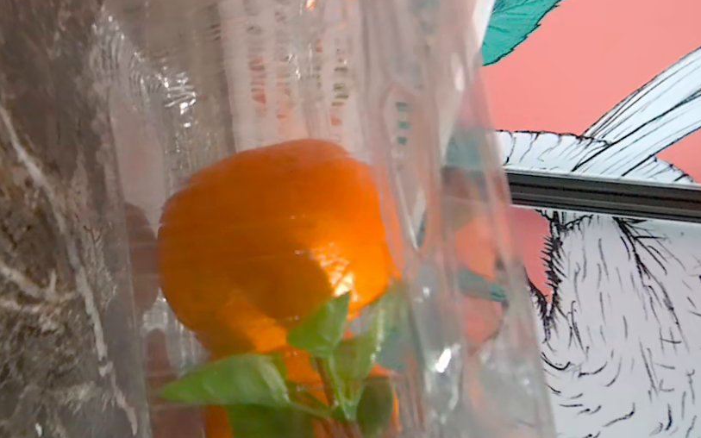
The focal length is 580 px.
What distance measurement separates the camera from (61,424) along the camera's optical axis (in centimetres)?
14.0

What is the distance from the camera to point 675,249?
0.842 m

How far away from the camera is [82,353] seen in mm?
148

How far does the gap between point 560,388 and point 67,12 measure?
0.733 metres

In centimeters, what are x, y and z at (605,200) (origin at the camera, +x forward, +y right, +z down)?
(84.0, 30.7, -2.5)

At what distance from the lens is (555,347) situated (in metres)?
0.773

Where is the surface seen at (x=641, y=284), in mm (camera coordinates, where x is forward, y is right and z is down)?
(818, 335, 72)

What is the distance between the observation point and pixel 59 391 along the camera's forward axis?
13.6cm

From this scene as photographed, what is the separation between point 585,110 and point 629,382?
0.963ft

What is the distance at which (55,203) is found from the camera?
123 millimetres

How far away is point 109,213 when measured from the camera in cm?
15.7

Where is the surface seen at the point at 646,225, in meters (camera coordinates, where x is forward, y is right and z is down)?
(0.853, 0.356, 0.005)

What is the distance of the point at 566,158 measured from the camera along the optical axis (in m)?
0.811

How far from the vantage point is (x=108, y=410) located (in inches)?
6.79

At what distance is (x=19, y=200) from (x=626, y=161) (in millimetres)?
806
